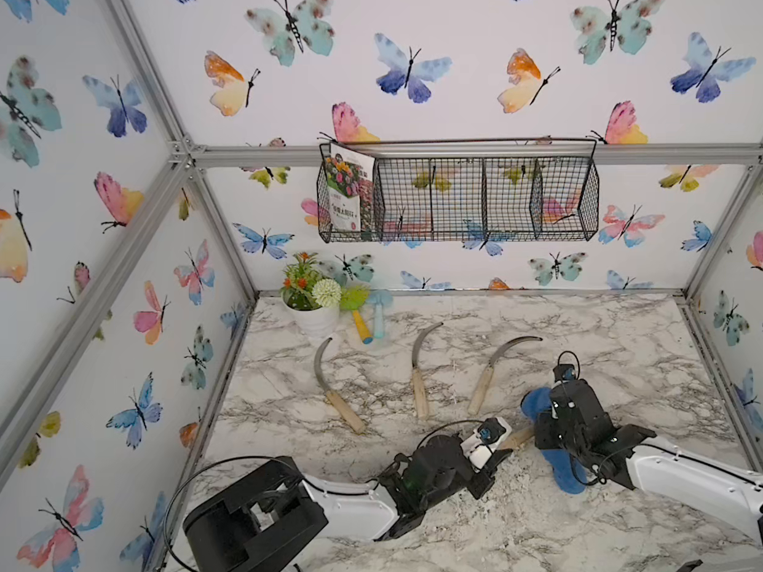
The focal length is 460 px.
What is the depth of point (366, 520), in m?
0.583
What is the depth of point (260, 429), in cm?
98.5
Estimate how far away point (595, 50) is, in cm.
83.0
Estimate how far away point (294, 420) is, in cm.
99.2
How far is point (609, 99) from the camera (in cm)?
89.7
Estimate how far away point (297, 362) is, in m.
1.095
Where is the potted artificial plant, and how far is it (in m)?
(311, 297), 1.023 m
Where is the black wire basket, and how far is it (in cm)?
(549, 187), 98.6 cm
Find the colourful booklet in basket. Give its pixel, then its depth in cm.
(348, 174), 89.1 cm
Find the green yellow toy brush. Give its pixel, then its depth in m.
(353, 300), 1.197 m
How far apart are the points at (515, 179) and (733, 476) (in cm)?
69.8
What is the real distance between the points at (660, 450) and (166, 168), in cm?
100.1
